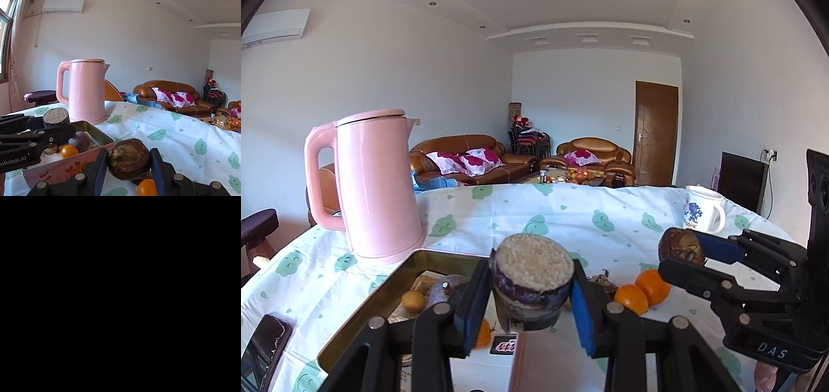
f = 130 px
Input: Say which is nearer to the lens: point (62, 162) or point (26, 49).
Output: point (62, 162)
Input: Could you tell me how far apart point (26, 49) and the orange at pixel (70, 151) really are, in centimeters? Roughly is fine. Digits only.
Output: 264
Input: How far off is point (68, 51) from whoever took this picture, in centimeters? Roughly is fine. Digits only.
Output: 229
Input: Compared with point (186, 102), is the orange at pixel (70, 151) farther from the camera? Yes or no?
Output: no
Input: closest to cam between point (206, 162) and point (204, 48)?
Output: point (206, 162)
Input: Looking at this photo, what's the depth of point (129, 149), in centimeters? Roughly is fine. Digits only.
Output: 10
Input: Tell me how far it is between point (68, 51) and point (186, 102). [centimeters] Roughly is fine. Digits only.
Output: 267
